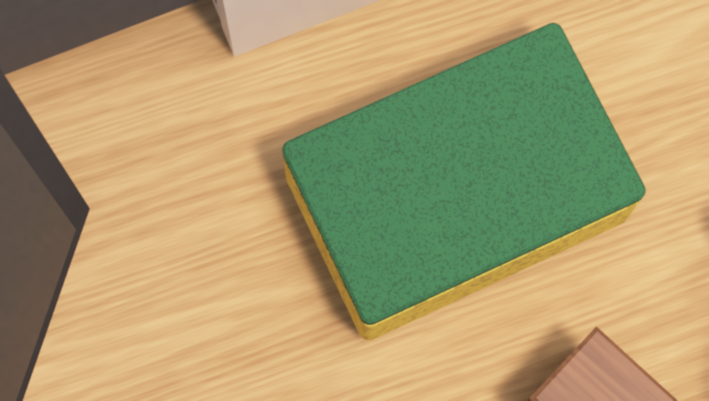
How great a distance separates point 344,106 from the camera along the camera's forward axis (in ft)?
2.00

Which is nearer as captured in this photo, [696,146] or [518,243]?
[518,243]

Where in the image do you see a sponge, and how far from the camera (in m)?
(461, 180), 0.560 m

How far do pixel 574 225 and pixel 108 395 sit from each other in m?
0.17

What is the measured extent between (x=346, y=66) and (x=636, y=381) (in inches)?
6.22

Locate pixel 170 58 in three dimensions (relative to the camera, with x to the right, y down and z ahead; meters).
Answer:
(-0.066, -0.051, 0.612)

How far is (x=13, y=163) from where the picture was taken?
402 millimetres

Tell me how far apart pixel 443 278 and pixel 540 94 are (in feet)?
0.23

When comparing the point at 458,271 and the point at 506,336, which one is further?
the point at 506,336

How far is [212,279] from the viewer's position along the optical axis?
1.947 feet

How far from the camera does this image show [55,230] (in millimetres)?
464

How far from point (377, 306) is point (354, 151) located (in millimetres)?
52

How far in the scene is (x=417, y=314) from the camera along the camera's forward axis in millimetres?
578

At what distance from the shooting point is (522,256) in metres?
0.56

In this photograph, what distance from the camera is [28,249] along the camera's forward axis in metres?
0.44

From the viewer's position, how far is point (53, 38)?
1.907 feet

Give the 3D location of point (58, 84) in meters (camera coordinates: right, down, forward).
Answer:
(-0.106, -0.041, 0.609)
